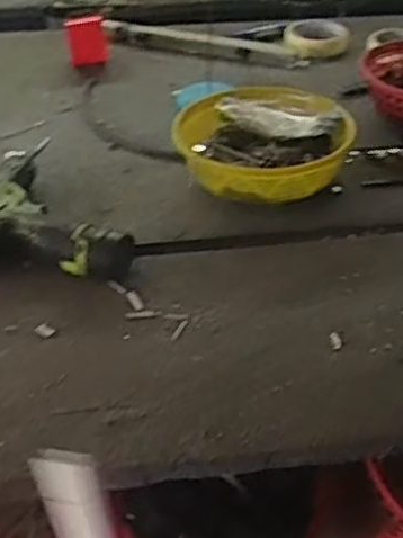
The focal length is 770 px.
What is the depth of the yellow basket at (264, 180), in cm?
86.3
